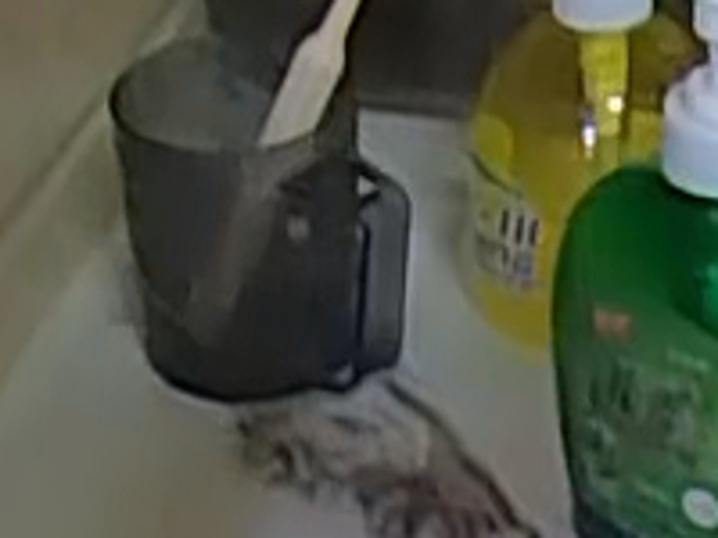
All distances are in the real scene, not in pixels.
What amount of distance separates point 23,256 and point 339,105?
12.2 cm

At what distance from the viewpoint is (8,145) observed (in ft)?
2.36

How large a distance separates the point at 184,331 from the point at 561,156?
0.508 ft

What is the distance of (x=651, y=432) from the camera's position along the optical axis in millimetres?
572

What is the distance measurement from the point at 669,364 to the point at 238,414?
0.18 metres

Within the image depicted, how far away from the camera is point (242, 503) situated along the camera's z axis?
65.1cm

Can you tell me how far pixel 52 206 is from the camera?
730 mm

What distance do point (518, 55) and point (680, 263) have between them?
0.609 feet

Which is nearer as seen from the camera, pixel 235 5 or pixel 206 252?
pixel 206 252

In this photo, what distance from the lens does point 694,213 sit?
0.54 m

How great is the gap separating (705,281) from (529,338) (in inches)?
7.66

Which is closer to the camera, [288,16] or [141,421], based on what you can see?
[141,421]

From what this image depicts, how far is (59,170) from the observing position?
73.3 centimetres

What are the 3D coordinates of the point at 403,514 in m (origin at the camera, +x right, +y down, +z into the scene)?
(0.014, 0.075, 0.648)

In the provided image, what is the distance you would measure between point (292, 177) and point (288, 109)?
0.142ft

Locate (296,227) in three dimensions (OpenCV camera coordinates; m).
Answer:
(-0.020, -0.013, 0.666)

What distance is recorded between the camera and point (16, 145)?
2.370 feet

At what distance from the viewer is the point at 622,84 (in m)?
0.69

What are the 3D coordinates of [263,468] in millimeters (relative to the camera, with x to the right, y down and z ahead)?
(-30, 63, 665)

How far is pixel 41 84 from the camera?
2.406ft
